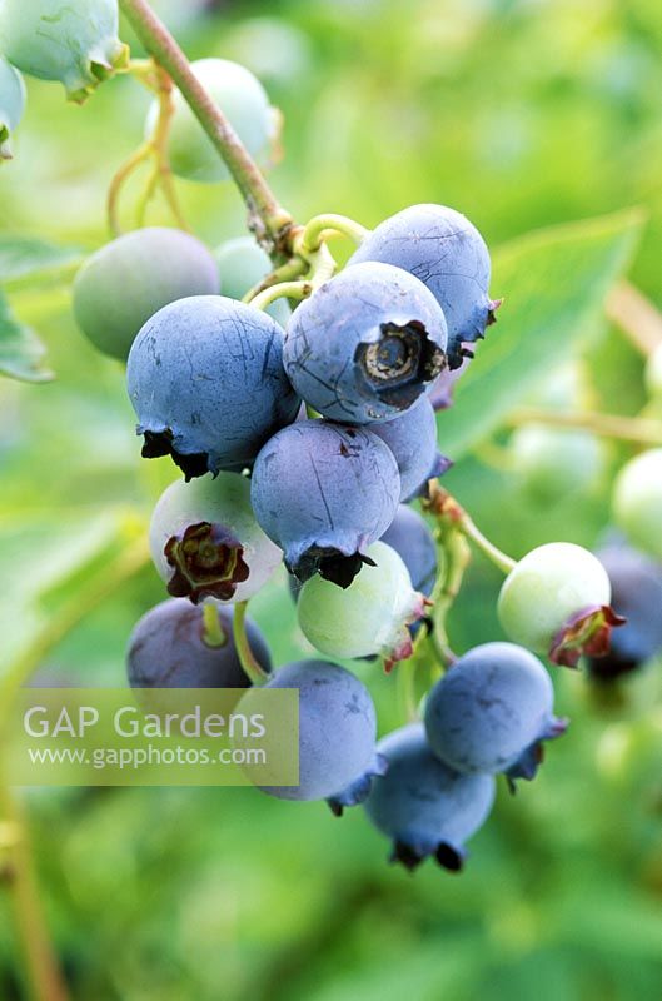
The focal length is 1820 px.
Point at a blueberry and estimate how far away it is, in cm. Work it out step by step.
Position in the image: (209, 383)
Edge pixels: (207, 295), (210, 471)
Size in the image = sqrt((210 - 207)^2 + (471 - 295)^2) = 176 px
Actual size ≈ 1.4 cm
Depth = focal length * actual size / size in the image = 1820 * 1.4 / 176 = 14.5 cm
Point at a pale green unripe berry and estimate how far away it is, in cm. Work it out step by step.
Position in the image: (234, 108)
Edge pixels: (173, 172), (254, 76)
Size in the image = sqrt((254 - 173)^2 + (172 - 76)^2) = 126 px
Actual size ≈ 1.3 cm
Depth = focal length * actual size / size in the image = 1820 * 1.3 / 126 = 18.8 cm
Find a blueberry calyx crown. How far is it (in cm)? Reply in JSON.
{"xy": [401, 362], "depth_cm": 14.3}
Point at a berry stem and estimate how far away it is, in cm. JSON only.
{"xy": [244, 646], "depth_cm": 17.0}
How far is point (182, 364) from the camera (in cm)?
14.4
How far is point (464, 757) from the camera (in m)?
0.18
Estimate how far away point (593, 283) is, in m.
0.23
